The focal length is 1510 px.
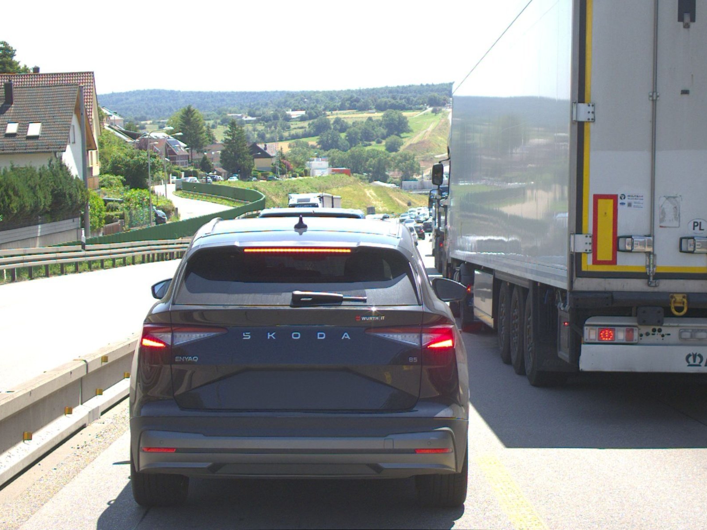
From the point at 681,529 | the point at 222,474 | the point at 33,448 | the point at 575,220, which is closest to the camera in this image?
the point at 222,474

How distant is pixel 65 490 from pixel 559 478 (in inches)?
120

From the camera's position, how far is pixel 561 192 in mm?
11863

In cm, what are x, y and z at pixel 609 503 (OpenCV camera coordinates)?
(147, 137, 871)

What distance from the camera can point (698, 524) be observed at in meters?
8.00

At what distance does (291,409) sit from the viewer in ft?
24.3

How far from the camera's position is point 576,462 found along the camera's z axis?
33.3ft

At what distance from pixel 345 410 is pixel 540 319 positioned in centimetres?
855

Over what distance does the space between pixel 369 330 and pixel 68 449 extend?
4.12m

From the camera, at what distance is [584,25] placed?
11961 mm

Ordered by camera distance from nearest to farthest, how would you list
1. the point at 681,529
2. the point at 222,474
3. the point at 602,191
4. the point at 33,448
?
the point at 222,474, the point at 681,529, the point at 33,448, the point at 602,191

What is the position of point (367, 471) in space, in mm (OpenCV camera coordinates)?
(68, 978, 7231)

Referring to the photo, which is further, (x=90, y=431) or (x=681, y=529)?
(x=90, y=431)

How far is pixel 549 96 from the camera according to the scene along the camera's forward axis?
1442 cm

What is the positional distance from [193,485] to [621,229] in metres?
5.30

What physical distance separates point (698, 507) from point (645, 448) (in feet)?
7.85

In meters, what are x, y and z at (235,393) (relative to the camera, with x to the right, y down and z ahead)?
(-0.57, 0.62, 7.32)

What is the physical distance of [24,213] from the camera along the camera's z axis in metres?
76.2

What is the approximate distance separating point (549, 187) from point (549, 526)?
676 cm

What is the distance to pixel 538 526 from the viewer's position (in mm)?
7957

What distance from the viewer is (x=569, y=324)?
46.8ft

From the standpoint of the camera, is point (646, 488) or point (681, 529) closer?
point (681, 529)

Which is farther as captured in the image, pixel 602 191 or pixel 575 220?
pixel 575 220
